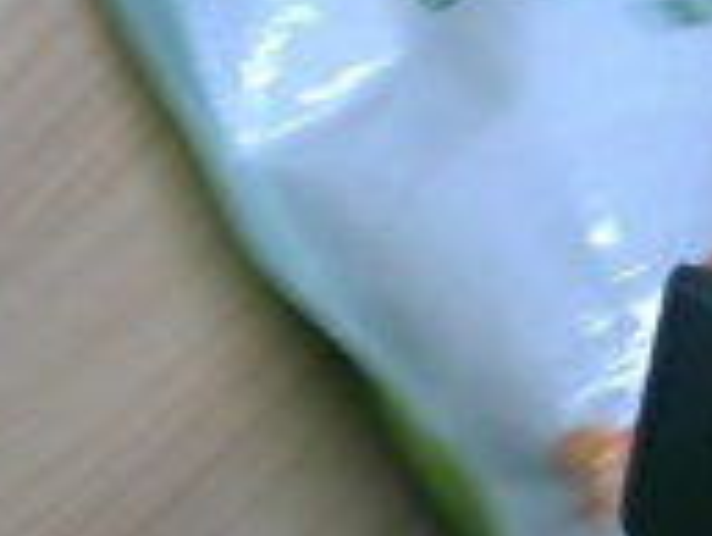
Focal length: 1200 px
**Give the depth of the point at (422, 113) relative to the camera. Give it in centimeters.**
16.6 centimeters

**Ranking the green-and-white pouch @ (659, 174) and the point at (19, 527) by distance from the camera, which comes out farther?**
the green-and-white pouch @ (659, 174)

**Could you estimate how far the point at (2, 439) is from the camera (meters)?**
0.134 meters

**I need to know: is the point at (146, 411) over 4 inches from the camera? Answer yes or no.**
yes

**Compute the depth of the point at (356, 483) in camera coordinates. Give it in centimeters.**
15.4 centimeters

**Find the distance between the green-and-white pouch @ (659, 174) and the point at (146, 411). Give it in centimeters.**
7.1 centimeters

